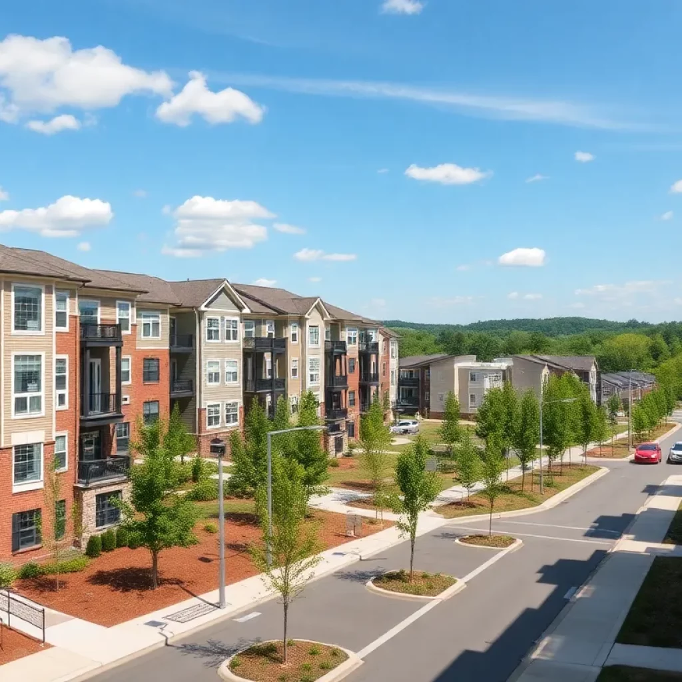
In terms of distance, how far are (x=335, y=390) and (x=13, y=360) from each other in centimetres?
3621

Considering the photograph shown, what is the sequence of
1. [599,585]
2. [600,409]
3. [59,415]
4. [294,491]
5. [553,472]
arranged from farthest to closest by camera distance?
[600,409], [553,472], [59,415], [599,585], [294,491]

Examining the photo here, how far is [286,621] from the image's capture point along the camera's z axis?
18359 mm

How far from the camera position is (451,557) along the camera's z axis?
2838 cm

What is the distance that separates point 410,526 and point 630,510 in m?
18.0

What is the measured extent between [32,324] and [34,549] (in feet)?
28.0

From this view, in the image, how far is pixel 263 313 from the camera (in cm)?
5197

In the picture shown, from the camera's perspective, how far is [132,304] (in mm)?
36156

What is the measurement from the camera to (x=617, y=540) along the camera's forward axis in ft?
101

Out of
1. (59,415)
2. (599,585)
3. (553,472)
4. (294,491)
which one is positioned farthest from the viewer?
(553,472)

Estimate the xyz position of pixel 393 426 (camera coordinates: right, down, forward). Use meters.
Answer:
(5.63, 9.10, 73.06)

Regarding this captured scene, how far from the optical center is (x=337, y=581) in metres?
25.1

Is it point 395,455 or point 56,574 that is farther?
point 395,455

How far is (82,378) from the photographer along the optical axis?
31438 millimetres

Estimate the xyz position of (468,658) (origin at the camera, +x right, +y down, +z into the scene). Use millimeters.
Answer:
(3322, 8267, 17891)

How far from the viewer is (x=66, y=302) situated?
94.9ft

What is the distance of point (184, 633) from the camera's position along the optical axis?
19.6 m

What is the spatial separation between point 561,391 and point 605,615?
46.3 m

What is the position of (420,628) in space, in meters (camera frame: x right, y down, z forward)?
(2.34, 8.45, 20.20)

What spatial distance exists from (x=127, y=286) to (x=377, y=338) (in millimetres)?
36444

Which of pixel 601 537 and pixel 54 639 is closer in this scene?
pixel 54 639

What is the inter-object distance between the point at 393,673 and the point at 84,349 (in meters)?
20.5
